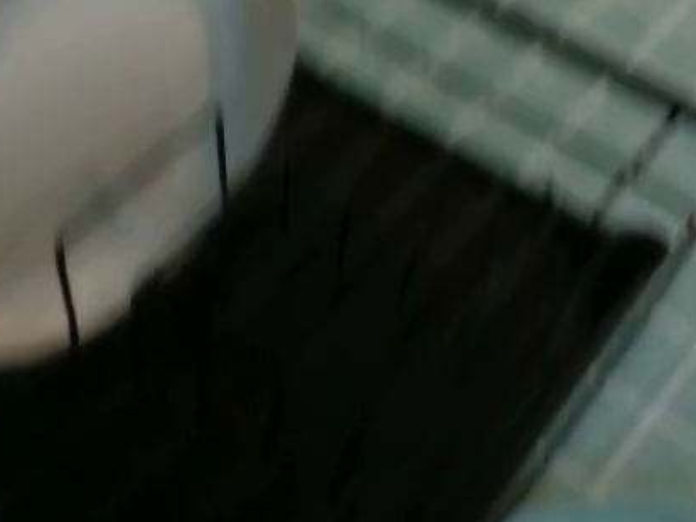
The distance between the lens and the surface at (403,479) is 45.5 cm.
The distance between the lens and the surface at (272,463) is 45.3 cm.
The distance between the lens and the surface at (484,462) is 46.4 cm.
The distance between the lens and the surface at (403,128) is 58.0 cm.
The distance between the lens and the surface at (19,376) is 46.3 cm.
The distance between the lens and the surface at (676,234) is 56.5 cm.
